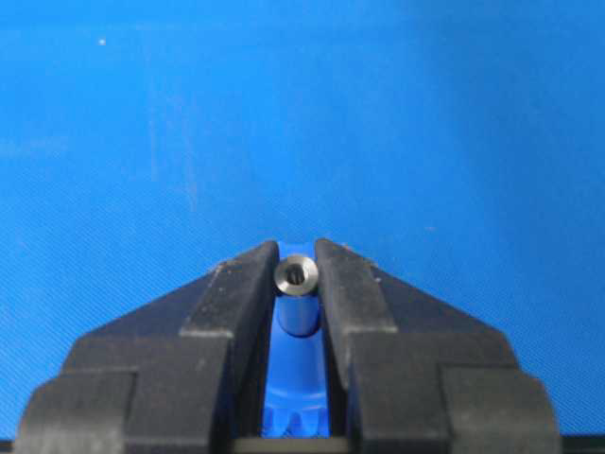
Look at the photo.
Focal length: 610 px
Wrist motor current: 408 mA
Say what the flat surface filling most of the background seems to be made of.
It seems to be covered in a finely textured fabric or mat.
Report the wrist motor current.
The wrist motor current is 408 mA.
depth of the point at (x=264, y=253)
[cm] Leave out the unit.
12.5
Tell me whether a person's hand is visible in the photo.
No, there is no person's hand in view.
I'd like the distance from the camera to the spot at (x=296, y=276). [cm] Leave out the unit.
13.1
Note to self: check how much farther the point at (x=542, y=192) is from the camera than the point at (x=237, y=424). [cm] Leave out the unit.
19.6
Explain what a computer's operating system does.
It manages the computer's hardware and lets other programs run on it.
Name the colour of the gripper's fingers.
Black or dark grey.
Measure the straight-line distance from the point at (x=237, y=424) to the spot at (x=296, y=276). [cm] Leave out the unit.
5.6
